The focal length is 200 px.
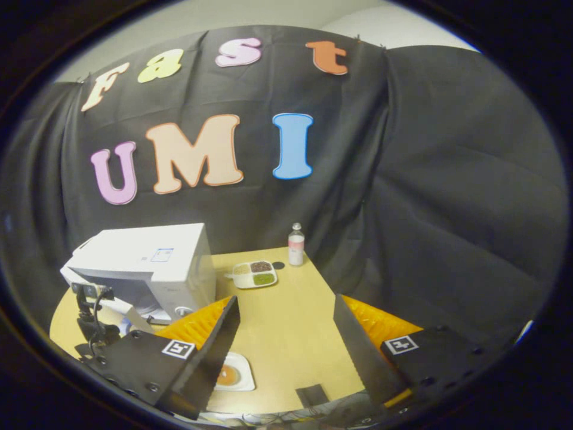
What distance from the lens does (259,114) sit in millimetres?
583

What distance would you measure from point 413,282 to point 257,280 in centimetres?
62.1

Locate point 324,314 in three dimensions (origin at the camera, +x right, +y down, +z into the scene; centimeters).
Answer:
(11.1, 32.5, 47.2)

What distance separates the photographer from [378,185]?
753 millimetres

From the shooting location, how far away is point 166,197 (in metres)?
0.62

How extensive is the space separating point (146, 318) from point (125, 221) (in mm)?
492

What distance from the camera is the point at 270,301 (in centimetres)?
52.9

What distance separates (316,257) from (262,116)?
750mm

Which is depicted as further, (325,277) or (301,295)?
(325,277)

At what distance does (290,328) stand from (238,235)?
46.7cm

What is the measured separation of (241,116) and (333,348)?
0.85 metres

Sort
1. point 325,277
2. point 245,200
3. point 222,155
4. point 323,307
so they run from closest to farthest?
point 323,307 < point 222,155 < point 245,200 < point 325,277

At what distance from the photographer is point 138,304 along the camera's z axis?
0.39m

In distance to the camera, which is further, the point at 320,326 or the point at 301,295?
the point at 301,295

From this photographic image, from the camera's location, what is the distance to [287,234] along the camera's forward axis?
80.8cm

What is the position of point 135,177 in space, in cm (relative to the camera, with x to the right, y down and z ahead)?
(-59.1, -17.1, 55.5)

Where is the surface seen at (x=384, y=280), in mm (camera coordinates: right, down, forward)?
(475, 357, 776)

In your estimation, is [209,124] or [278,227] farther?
[278,227]

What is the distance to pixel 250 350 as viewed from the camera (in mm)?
352

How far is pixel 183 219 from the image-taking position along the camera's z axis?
0.68 meters

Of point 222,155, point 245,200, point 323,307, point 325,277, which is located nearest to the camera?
point 323,307

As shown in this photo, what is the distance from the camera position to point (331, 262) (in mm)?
959
